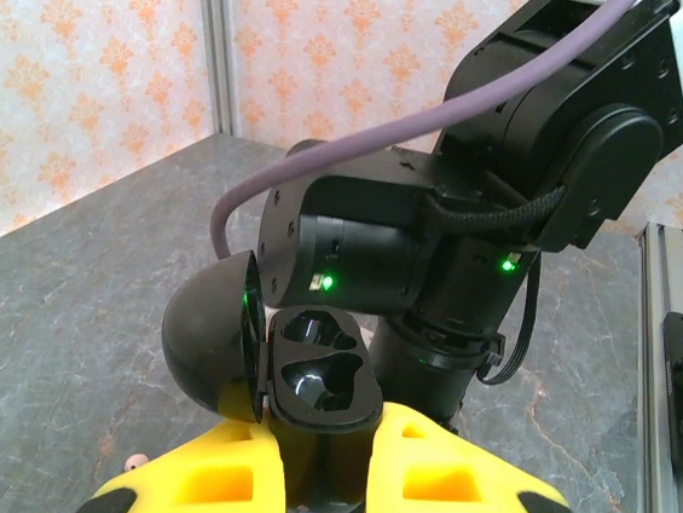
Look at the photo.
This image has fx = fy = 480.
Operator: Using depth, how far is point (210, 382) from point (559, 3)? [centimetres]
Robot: 20.7 cm
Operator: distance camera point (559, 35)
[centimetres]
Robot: 19.2 cm
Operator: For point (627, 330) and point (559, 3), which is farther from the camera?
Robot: point (627, 330)
